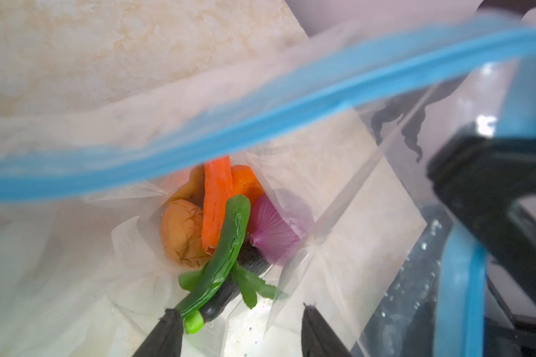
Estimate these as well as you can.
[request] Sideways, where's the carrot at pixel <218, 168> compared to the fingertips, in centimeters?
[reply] left by 1.8 cm
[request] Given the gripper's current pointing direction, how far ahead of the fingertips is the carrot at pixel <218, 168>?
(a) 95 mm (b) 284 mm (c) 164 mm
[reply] c
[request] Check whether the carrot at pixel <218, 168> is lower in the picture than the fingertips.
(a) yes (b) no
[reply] b
